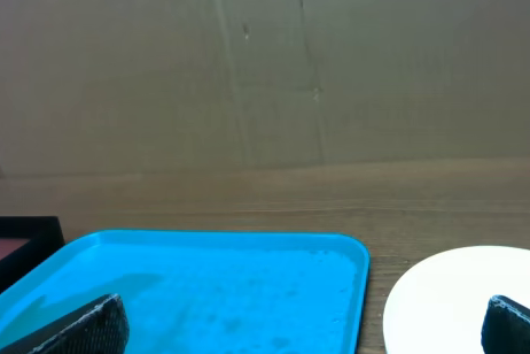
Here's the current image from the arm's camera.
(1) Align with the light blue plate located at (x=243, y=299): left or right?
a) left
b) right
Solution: a)
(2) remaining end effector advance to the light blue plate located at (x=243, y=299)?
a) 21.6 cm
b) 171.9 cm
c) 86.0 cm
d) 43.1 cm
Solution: a)
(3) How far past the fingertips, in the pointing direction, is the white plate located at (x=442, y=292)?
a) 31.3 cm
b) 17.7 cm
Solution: b)
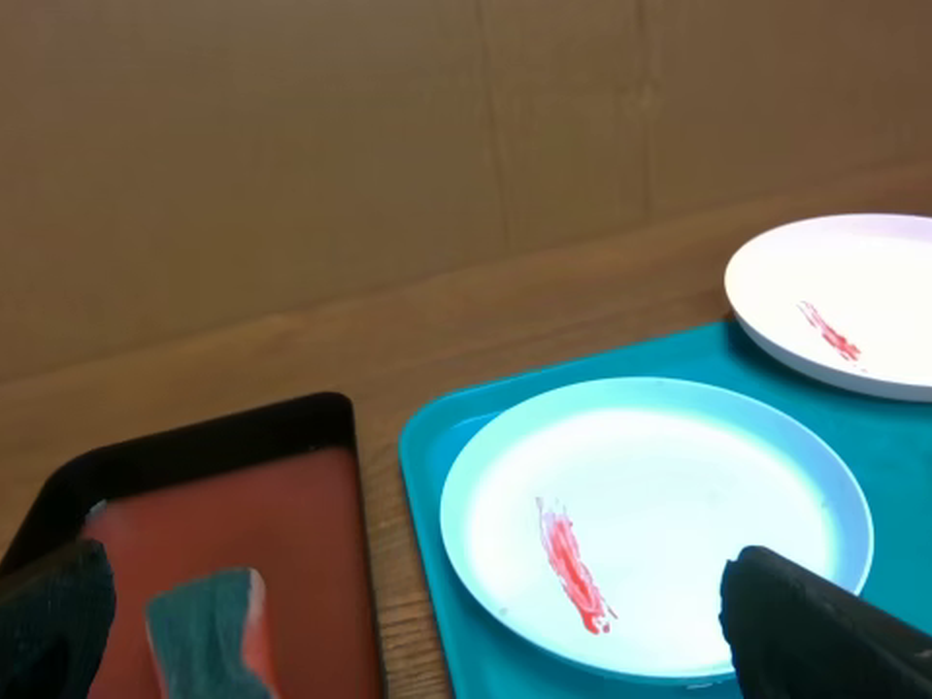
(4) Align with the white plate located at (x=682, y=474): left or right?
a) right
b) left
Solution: a)
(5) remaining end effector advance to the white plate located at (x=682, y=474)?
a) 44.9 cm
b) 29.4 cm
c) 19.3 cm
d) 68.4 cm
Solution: c)
